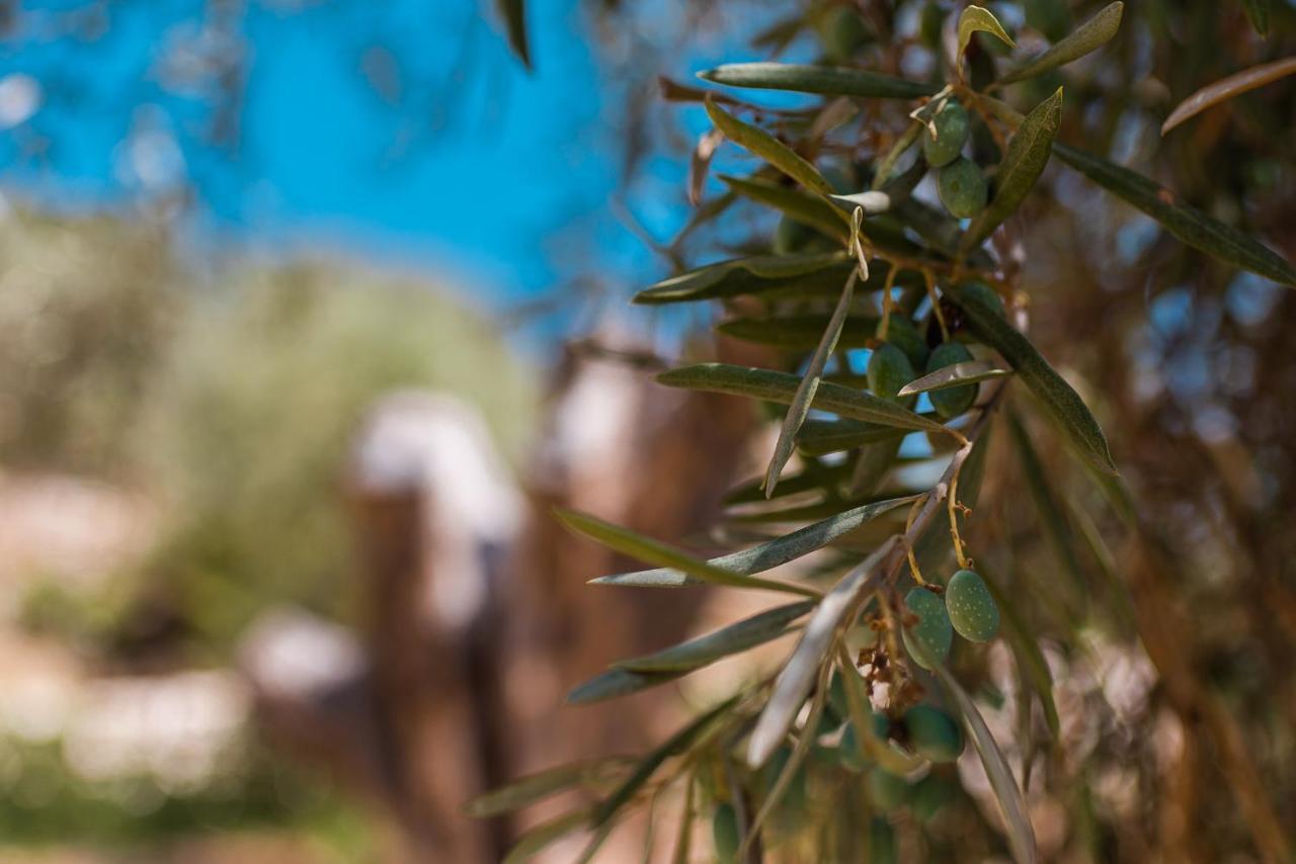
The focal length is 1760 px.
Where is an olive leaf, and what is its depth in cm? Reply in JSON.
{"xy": [766, 548], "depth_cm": 32.9}
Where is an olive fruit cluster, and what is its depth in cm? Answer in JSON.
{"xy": [952, 161], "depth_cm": 34.9}
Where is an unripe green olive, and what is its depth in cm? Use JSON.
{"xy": [928, 627], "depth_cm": 31.6}
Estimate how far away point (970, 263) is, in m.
0.38
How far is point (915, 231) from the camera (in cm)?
38.6
